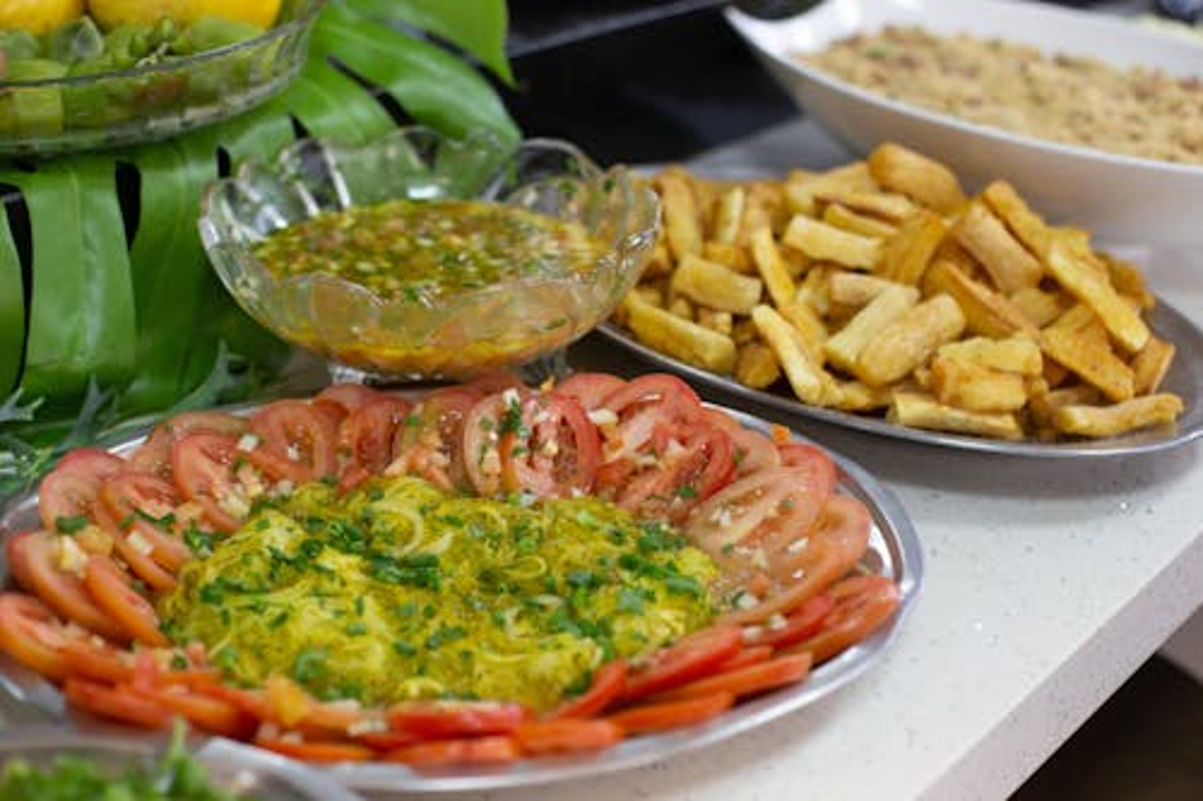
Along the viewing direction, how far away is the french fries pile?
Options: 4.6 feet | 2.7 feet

4.6 feet

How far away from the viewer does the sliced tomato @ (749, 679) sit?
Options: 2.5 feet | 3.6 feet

3.6 feet

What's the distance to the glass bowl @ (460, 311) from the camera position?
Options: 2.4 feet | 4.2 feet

4.2 feet

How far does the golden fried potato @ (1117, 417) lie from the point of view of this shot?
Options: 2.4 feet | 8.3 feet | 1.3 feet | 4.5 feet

4.5 feet

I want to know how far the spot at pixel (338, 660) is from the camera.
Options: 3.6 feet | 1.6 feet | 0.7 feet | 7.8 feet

3.6 feet

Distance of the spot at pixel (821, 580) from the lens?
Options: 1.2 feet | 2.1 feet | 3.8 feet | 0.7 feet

3.8 feet

